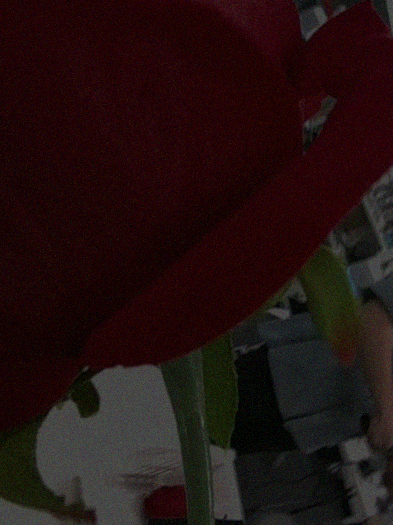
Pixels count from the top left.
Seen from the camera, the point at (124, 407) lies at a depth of 0.77 m.
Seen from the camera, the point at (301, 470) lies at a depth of 3.60 m.
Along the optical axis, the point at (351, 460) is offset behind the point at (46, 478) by 1.96 m.
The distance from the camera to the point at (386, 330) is 1.25 m.
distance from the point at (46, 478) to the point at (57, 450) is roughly 0.04 m
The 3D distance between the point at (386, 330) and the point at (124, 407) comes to 0.79 m.
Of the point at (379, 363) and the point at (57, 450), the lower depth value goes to the point at (57, 450).
